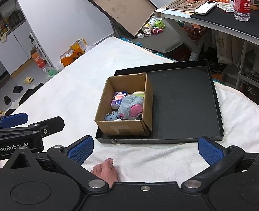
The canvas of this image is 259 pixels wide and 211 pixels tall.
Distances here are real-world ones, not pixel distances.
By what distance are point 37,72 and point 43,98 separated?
5.216ft

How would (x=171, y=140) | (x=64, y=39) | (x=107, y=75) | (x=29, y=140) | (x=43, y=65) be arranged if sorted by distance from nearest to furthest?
(x=29, y=140) < (x=171, y=140) < (x=107, y=75) < (x=64, y=39) < (x=43, y=65)

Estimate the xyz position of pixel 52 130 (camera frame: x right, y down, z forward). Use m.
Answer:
(-0.093, 0.031, 0.180)

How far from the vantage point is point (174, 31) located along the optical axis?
736 mm

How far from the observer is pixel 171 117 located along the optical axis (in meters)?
0.54

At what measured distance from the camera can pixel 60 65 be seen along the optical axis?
1733 millimetres

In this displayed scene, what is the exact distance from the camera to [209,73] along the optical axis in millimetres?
580

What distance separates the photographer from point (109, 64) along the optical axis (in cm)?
85.9

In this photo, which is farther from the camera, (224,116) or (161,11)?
(161,11)

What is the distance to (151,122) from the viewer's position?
0.53 m

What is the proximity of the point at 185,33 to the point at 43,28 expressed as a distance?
151.2cm

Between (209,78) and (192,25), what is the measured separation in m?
0.40

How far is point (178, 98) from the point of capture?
1.898 ft

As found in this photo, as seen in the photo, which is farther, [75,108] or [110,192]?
[75,108]

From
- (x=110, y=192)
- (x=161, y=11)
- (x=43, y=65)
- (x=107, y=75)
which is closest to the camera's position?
(x=110, y=192)

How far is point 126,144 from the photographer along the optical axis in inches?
20.79

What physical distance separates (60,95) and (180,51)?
738 millimetres

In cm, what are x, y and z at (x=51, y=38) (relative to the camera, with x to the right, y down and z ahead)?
(-90.4, -74.1, 159.5)

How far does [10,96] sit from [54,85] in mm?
1766

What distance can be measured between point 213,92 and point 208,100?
0.04m

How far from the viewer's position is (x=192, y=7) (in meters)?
0.56

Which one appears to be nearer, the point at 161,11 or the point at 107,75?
the point at 161,11

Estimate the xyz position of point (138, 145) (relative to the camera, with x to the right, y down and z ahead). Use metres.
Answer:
(0.028, 0.129, 0.511)
